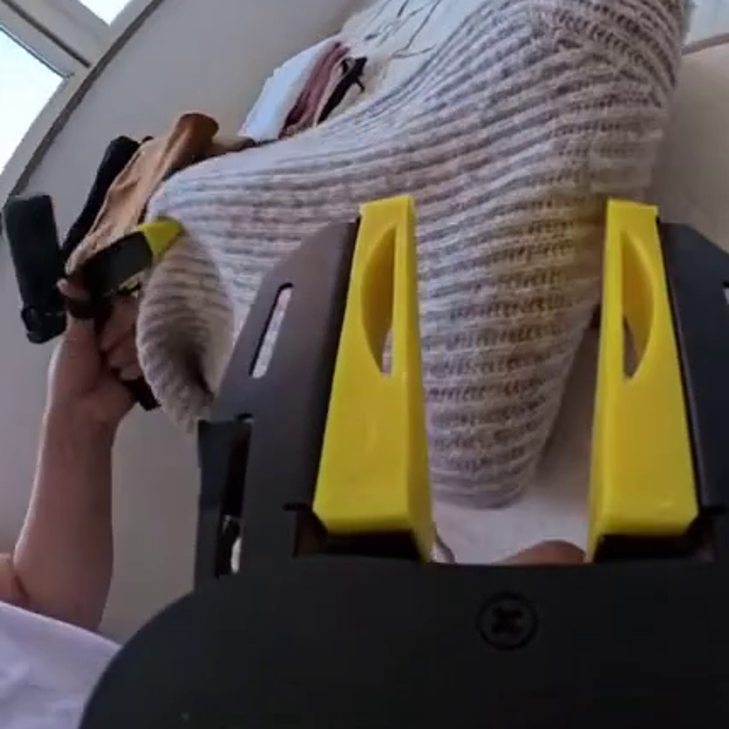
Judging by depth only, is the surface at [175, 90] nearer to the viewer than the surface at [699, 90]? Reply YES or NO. NO
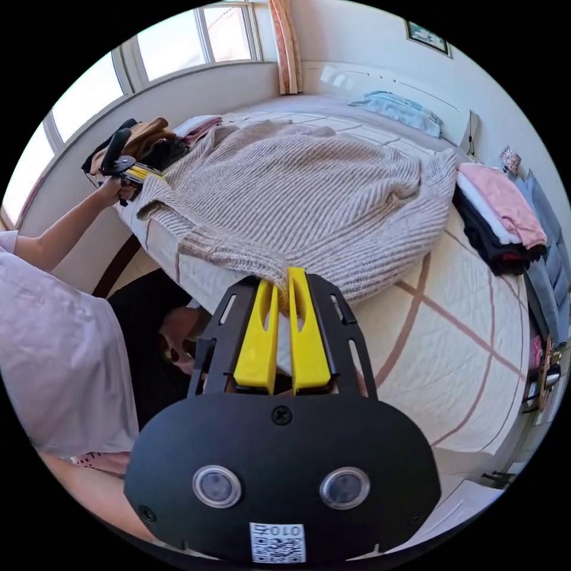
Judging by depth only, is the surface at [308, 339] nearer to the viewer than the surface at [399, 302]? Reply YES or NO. YES
